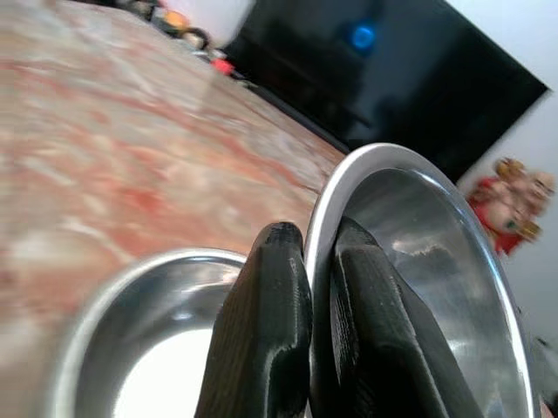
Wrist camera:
the bowl near (425, 262) or pixel (356, 306) farther away:
the bowl near (425, 262)
pixel (118, 119) depth estimate:
37.3 cm
pixel (114, 128) rearward offset from pixel (131, 249):
11.0 cm
estimated depth of pixel (521, 330):
16.0 cm
pixel (441, 268) distance from viewpoint:
16.2 cm
depth at pixel (201, 333):
19.4 cm
pixel (118, 119) / the bowl near (425, 262) distance:
34.1 cm
